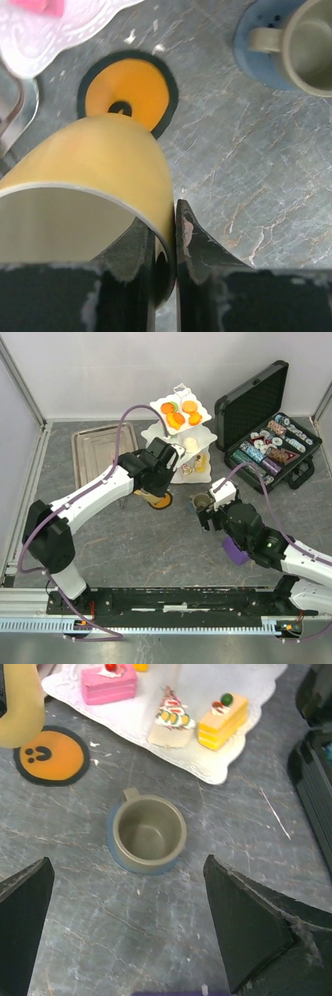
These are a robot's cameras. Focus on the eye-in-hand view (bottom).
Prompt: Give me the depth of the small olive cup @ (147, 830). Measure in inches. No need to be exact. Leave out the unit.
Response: 13

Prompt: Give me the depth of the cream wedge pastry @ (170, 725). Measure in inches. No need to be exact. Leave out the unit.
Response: 13

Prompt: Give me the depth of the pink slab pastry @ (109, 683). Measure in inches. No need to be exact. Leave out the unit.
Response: 14

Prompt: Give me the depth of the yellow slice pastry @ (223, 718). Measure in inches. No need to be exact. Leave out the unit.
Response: 13

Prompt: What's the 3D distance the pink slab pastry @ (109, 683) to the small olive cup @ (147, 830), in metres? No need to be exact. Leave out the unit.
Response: 0.18

